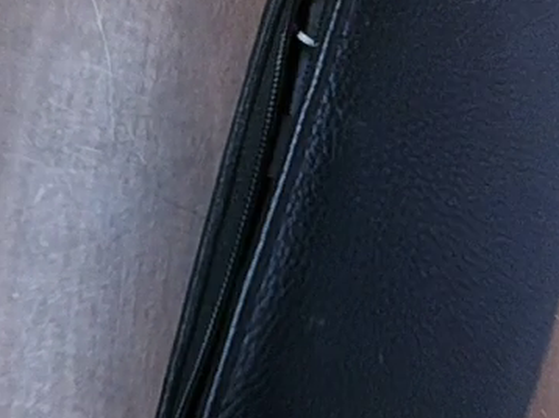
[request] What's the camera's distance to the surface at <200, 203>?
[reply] About 152 mm from the camera.
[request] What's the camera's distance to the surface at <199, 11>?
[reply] About 157 mm from the camera.
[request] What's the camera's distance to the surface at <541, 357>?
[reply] About 161 mm from the camera.
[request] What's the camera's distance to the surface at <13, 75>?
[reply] About 148 mm from the camera.
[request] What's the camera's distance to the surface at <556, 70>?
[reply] About 163 mm from the camera.
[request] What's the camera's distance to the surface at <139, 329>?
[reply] About 146 mm from the camera.
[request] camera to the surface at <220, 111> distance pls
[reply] The camera is 155 mm from the surface at <220, 111>.
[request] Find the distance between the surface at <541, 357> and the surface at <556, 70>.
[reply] ~99 mm
